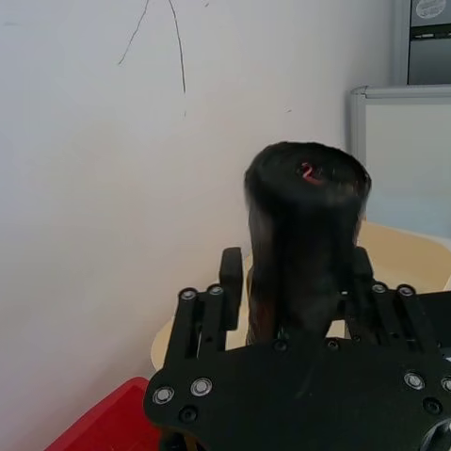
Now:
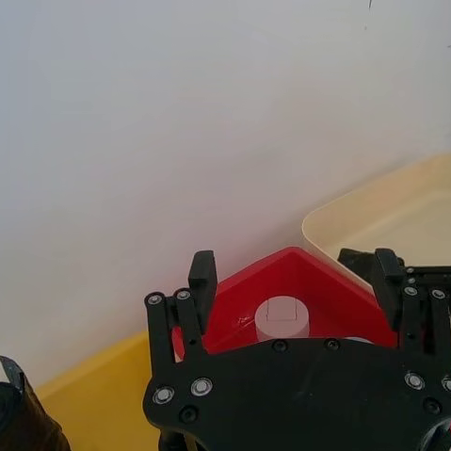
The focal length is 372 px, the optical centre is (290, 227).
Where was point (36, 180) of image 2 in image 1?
out of view
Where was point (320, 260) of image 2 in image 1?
hidden
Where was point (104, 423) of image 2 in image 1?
out of view
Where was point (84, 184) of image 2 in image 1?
out of view
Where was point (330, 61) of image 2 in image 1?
[145, 151]
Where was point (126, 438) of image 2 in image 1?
out of view
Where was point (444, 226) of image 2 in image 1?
hidden
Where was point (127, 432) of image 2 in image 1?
out of view
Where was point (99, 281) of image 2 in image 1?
out of view
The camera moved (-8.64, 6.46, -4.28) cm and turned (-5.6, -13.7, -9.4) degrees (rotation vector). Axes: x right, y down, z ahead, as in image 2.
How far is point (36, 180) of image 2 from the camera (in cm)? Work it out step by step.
Same point in image 1: out of view, so can't triangulate
Depth by eye: about 28.5 cm
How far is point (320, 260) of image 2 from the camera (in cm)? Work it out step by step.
Same point in image 1: hidden, so can't triangulate
Depth by eye: about 43.1 cm
